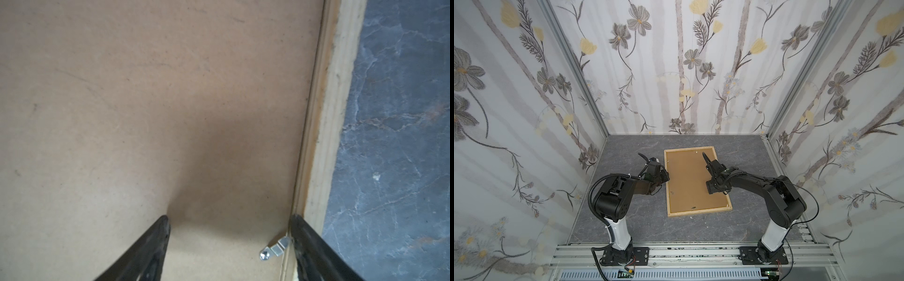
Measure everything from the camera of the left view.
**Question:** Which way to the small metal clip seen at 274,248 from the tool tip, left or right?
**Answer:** Right, that's it.

